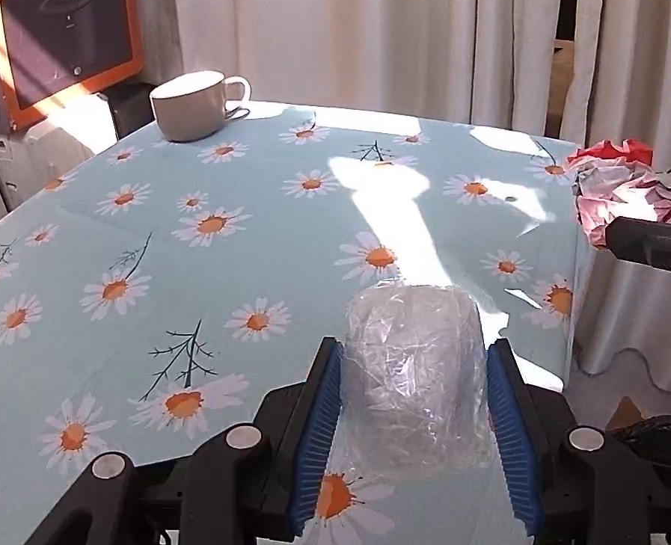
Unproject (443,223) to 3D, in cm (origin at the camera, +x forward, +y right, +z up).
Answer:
(36.8, 8.8, 4.0)

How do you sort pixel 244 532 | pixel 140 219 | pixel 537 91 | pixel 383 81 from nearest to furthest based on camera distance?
1. pixel 244 532
2. pixel 140 219
3. pixel 537 91
4. pixel 383 81

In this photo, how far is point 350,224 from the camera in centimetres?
37.6

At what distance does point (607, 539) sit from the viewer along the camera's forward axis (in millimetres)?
48

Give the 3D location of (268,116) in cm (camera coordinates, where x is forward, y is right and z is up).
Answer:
(60.0, -9.5, 20.9)

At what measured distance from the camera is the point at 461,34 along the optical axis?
0.708 metres

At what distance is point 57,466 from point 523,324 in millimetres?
296

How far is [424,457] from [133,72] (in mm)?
1285

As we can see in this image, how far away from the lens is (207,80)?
0.540m

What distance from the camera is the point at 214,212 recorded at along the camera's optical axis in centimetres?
41.2

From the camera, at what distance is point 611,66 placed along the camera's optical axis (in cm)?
62.3

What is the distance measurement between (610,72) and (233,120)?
24.57 inches

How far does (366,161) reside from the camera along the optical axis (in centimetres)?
46.5

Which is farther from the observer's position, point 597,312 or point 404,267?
point 597,312

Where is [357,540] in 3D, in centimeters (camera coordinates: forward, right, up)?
(18.1, 0.5, -11.9)

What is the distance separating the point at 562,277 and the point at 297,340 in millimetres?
188

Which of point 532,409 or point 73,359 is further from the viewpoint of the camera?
point 73,359

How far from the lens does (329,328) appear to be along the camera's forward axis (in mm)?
287

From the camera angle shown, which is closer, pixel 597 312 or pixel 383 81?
pixel 383 81

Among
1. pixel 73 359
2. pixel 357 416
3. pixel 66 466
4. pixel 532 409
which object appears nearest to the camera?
pixel 532 409

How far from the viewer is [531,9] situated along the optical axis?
65.3 cm

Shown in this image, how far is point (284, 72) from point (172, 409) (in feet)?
2.979

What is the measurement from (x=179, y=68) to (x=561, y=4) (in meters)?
0.989
